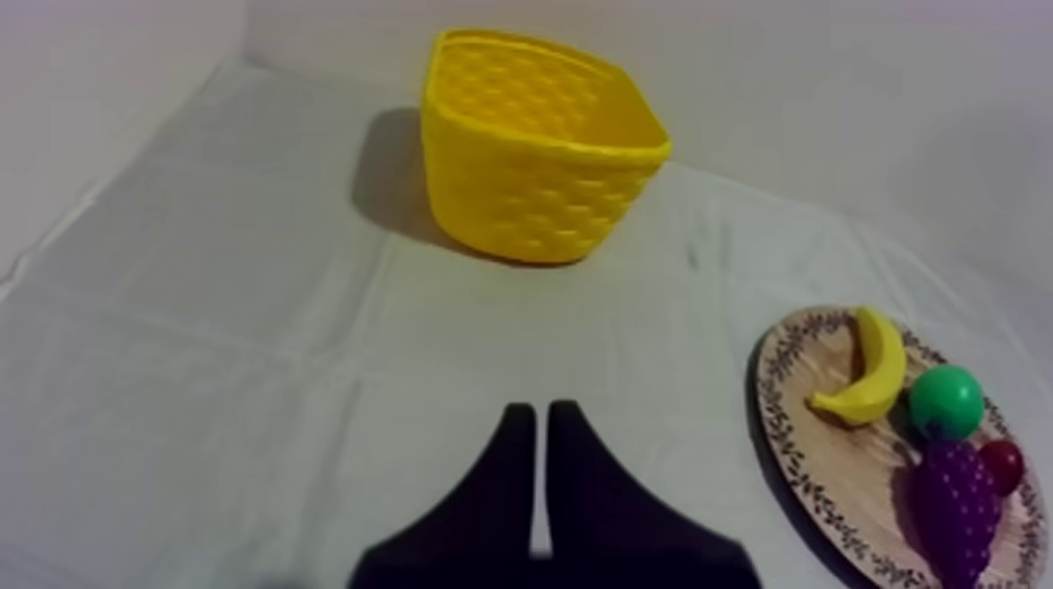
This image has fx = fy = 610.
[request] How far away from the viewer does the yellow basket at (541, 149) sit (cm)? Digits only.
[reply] 38.9
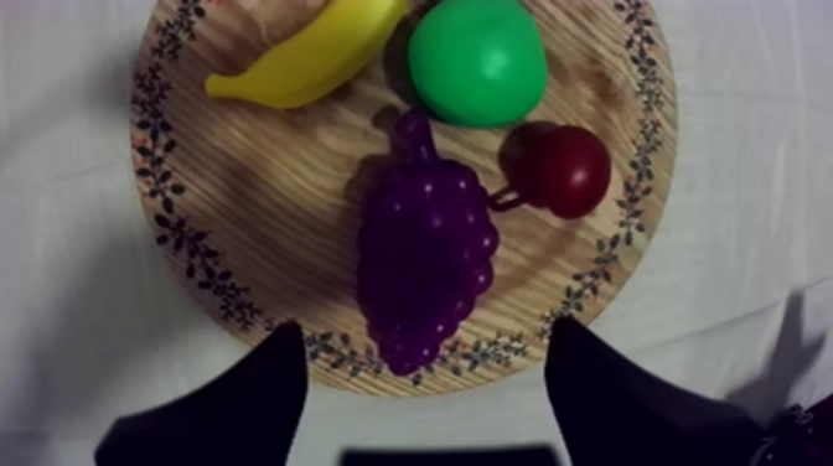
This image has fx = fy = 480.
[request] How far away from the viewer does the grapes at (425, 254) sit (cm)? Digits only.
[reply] 22.1
